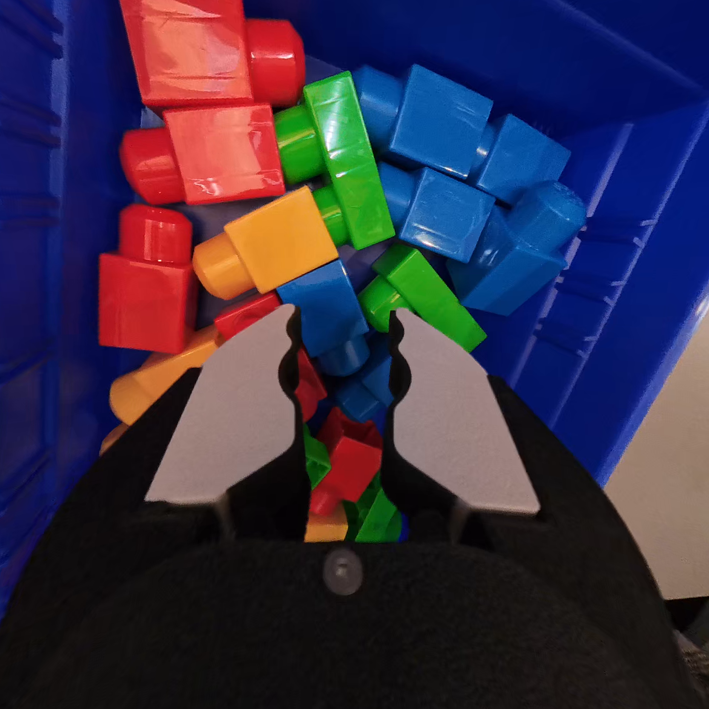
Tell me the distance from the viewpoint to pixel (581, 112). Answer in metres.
0.137m
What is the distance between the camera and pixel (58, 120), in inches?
3.7in
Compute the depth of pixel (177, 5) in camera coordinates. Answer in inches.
4.0in
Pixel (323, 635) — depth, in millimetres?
45mm
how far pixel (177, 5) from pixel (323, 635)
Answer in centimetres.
16.7cm
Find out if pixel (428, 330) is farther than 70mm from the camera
Yes
